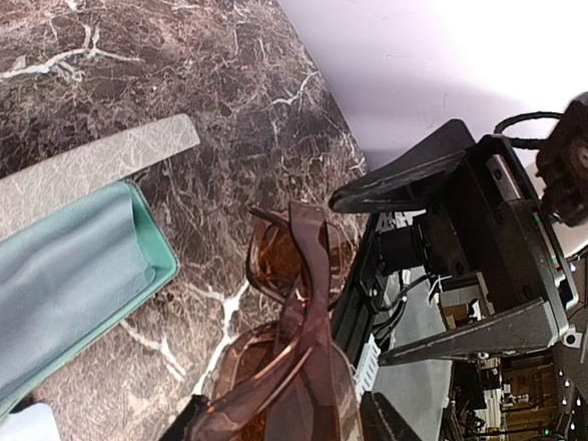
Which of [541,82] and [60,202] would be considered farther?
[541,82]

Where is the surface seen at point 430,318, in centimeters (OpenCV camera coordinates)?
(29.9, 21.1, 69.2)

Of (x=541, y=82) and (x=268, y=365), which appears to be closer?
(x=268, y=365)

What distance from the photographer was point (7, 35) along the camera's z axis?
0.142m

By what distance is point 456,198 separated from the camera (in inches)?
7.22

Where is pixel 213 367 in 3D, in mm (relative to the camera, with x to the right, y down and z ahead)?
(-56, 103, 221)

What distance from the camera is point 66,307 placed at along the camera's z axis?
0.147m

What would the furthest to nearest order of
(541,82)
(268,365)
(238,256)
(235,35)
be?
(541,82)
(235,35)
(238,256)
(268,365)

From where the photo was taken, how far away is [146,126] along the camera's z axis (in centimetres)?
12.7

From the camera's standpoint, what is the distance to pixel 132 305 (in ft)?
0.561

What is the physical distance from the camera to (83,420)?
0.137 meters

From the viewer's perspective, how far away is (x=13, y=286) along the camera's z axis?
12.6cm

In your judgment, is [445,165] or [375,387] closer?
[445,165]

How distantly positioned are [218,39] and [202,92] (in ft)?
0.289

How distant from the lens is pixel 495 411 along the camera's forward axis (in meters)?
3.288

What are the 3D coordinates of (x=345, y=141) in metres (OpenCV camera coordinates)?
(0.081, -0.124, 0.531)

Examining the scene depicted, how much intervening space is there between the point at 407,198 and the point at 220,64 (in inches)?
9.38

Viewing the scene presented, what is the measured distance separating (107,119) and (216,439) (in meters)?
0.209

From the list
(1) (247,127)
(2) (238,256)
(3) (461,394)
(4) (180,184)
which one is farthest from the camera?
(3) (461,394)

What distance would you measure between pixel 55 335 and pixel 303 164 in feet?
1.040

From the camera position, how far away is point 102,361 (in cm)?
15.9

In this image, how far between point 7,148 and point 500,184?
265 millimetres

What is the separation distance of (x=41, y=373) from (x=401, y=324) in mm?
515
